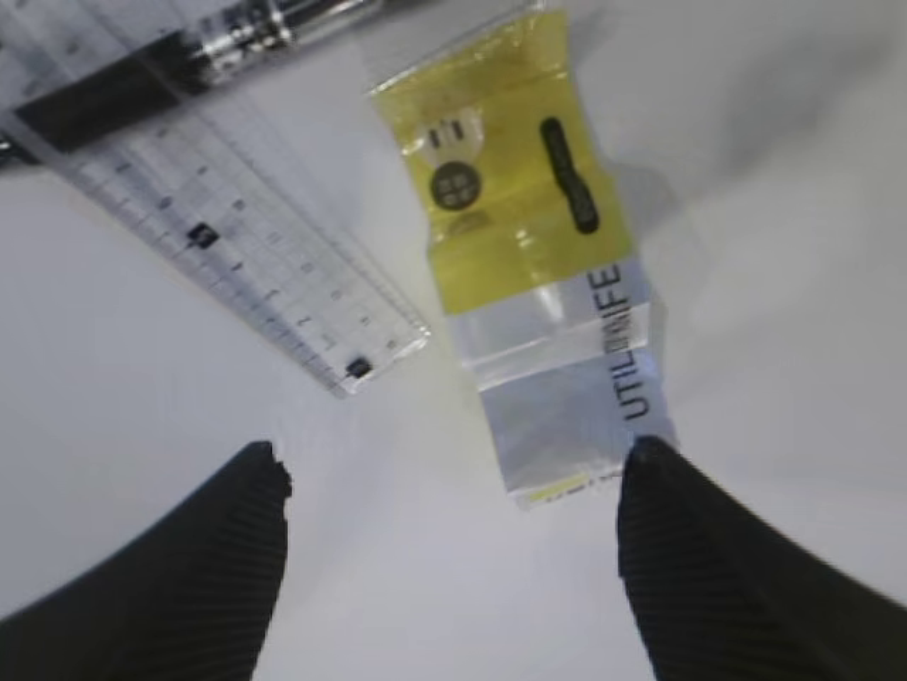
> If the gripper were to line up with the waste paper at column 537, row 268, would it shift left or right?
Right
> does the gripper need to shift left to line up with the black pen
Answer yes or no.
Yes
> Quick one: depth of the black pen? Use cm.
13.0 cm
> The waste paper: still ahead of the fingertips after they advance 4 cm in the direction they face? Answer yes or no.
No
